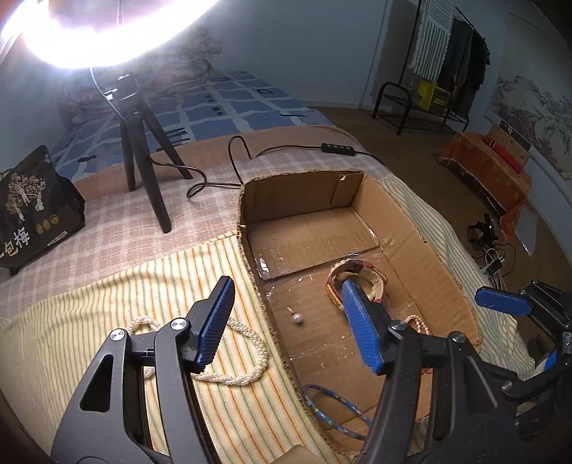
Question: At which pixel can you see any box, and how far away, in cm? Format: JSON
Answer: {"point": [361, 193], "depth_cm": 28.0}

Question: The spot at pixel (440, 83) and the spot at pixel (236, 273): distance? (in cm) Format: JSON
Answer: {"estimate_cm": 241.8}

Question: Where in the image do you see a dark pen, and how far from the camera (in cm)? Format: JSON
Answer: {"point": null, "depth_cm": null}

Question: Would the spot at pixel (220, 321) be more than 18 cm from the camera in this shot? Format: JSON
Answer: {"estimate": false}

